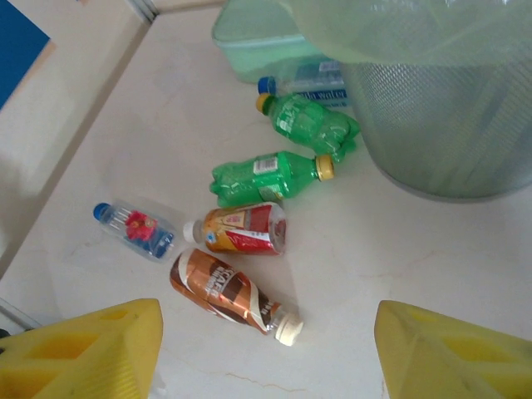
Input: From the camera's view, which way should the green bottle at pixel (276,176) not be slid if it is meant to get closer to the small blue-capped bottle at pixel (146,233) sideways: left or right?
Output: Right
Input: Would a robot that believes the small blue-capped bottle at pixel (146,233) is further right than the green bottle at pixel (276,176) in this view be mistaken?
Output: Yes
